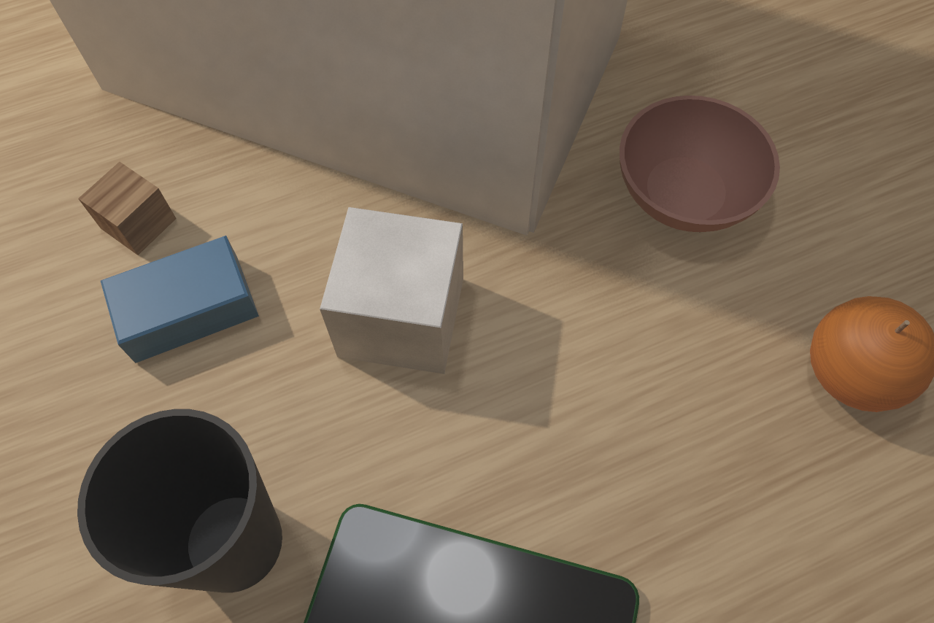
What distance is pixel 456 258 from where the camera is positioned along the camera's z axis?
0.43 meters

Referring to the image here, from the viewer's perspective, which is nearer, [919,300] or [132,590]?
[132,590]

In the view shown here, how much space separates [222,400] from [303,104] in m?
0.17

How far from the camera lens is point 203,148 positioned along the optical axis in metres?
0.53

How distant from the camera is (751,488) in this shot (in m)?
0.43

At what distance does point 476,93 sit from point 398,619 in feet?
0.85

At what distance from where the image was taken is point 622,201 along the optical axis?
0.51 m

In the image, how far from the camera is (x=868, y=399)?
41.7cm

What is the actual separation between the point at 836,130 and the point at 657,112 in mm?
128

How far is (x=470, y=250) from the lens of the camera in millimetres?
496

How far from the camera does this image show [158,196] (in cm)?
48.1

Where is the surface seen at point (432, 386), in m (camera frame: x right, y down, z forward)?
(-0.019, 0.042, 0.457)

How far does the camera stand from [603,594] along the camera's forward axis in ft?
1.31

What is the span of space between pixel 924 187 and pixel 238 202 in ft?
1.41

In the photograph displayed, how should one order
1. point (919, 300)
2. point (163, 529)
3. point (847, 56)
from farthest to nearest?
point (847, 56) > point (919, 300) > point (163, 529)

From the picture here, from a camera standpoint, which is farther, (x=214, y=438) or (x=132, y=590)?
(x=132, y=590)

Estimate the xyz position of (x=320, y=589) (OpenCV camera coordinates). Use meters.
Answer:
(-0.072, 0.136, 0.401)
